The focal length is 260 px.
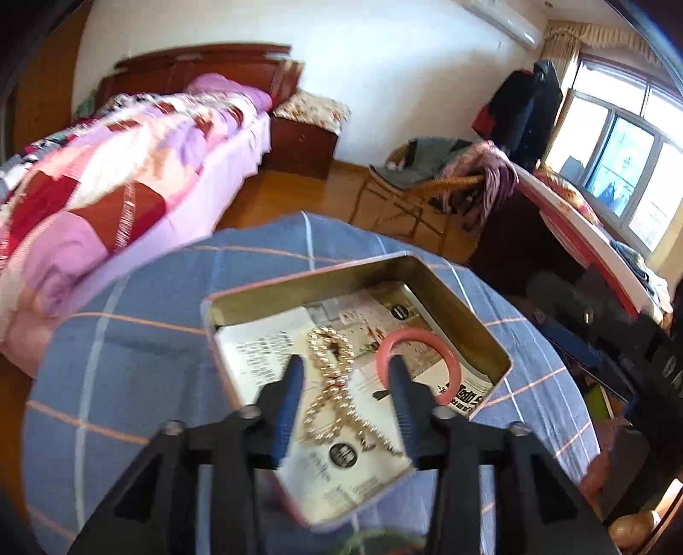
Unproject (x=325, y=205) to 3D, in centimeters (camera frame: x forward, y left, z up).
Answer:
(165.4, 12.8, 58.1)

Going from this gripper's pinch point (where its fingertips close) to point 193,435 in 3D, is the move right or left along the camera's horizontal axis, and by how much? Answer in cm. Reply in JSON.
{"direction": "left", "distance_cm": 4.9}

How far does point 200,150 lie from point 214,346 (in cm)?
77.5

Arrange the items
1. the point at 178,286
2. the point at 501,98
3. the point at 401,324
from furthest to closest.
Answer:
the point at 501,98 → the point at 401,324 → the point at 178,286

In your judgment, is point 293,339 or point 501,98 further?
point 501,98

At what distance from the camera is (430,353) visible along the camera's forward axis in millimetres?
226

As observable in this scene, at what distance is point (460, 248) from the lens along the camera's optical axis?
1.740m

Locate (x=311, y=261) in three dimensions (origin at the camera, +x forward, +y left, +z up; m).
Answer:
(0.260, 0.033, 0.032)

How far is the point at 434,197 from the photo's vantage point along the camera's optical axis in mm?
1078

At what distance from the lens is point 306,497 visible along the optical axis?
11.9cm

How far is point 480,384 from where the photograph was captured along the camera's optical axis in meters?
0.204

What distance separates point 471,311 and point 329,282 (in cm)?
12.6

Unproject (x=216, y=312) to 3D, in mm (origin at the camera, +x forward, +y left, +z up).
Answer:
(160, 85, -12)

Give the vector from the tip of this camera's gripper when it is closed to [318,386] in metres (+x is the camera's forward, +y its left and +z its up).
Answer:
(0.046, 0.018, -0.030)

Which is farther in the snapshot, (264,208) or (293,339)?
(264,208)

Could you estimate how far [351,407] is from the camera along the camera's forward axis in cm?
16.7

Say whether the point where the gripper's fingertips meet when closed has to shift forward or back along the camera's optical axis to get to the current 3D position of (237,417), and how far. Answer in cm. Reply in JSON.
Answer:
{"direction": "back", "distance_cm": 5.7}

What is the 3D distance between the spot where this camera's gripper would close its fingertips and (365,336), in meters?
0.093

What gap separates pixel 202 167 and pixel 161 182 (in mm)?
274

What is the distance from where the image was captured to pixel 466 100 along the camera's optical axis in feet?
5.644

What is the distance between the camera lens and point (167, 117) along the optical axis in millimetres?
556

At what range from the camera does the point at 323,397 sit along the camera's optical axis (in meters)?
0.171

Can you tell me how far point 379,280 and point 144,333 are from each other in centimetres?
21.6

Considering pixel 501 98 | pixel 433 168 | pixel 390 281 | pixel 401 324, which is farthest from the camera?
pixel 501 98

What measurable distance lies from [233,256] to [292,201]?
1497 mm

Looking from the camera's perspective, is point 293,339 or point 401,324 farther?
point 401,324

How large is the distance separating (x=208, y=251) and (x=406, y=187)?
102.4 cm
